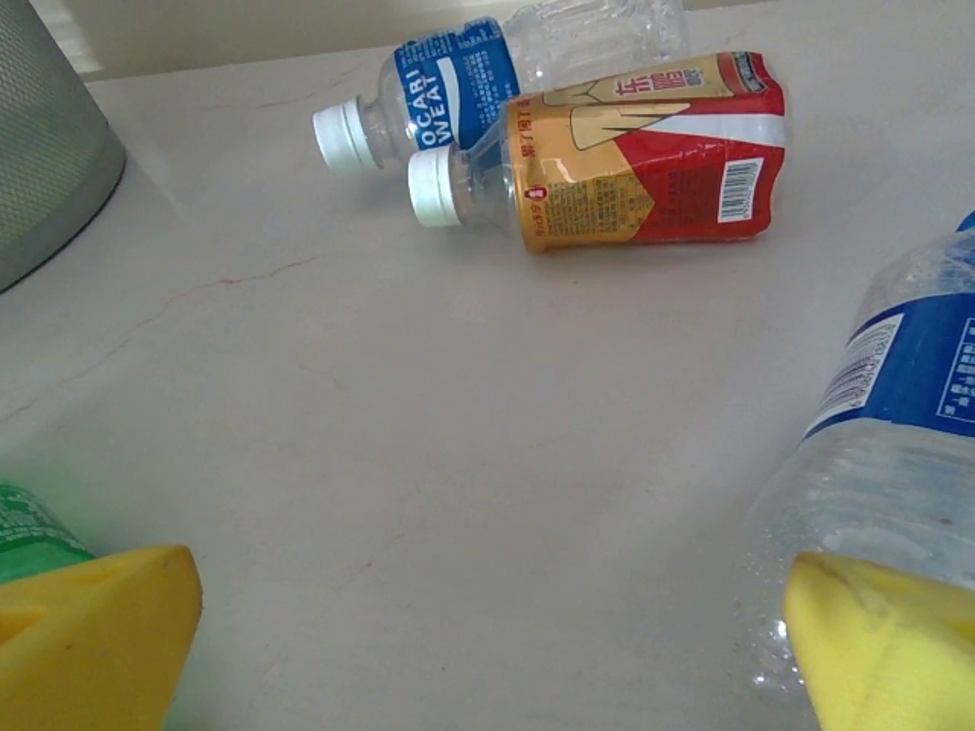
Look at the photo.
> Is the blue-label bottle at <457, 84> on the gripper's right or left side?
Left.
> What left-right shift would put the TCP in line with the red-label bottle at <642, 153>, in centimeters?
Right by 4.9 cm.
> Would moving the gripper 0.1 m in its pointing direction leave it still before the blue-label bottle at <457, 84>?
Yes.
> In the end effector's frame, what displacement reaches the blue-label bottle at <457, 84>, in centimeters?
Left by 1.4 cm, then up by 6.6 cm, then forward by 19.3 cm.
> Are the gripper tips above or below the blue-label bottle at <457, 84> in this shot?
Below.
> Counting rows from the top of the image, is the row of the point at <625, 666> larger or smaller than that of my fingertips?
Larger.
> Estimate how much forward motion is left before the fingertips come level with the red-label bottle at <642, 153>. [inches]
5.4 in.
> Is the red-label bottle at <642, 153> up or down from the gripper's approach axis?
Up.
